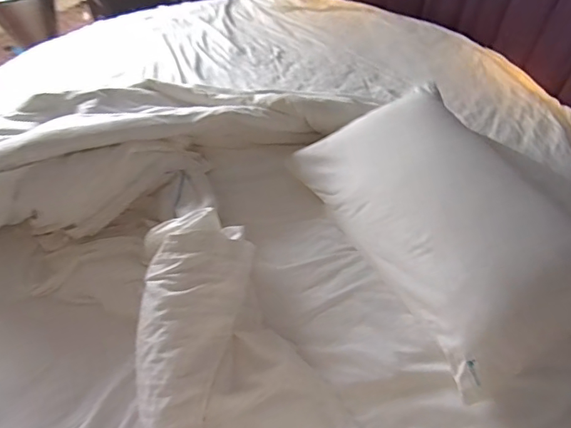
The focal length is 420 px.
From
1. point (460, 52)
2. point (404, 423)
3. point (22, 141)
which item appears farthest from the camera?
point (460, 52)

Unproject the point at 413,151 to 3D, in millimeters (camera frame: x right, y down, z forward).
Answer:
(306, -144, 1009)

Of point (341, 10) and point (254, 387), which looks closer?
point (254, 387)

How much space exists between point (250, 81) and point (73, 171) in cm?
75.0

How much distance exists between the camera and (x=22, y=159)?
100.8 cm

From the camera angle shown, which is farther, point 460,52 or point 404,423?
point 460,52

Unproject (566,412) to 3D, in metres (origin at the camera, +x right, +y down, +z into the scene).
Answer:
(0.558, 0.393, 0.789)

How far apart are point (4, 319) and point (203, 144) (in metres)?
0.657

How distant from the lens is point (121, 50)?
176.2cm

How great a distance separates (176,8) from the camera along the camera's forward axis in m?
1.998

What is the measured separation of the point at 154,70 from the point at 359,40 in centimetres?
80.1

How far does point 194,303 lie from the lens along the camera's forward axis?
834 mm

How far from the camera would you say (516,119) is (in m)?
1.423

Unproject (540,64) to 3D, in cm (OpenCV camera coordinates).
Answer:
(92.8, -53.7, 154.8)

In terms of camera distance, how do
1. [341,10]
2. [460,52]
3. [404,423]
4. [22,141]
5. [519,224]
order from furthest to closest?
[341,10] → [460,52] → [22,141] → [519,224] → [404,423]

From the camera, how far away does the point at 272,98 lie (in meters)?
1.241

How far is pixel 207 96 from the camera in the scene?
1300 mm

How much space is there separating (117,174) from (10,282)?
14.29 inches

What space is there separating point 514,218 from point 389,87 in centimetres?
81.7

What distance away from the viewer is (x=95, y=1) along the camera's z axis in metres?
2.468

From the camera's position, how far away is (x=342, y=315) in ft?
2.949

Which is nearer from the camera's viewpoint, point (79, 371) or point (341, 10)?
point (79, 371)

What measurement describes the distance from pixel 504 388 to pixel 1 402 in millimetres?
996
